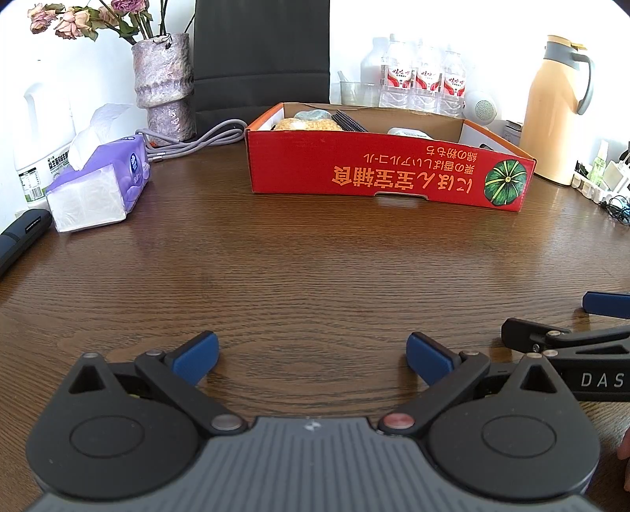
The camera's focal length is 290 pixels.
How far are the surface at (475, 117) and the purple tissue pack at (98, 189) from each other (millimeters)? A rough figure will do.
My estimate is 670 mm.
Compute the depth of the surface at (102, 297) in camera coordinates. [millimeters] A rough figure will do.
The depth is 176 mm.
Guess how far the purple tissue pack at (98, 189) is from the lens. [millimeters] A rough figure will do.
That's 231 mm.
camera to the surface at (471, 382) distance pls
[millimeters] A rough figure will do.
Estimated at 72 mm.
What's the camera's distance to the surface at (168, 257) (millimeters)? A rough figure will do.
Around 215 mm.
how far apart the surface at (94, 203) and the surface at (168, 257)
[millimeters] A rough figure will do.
Best guess: 126 mm.
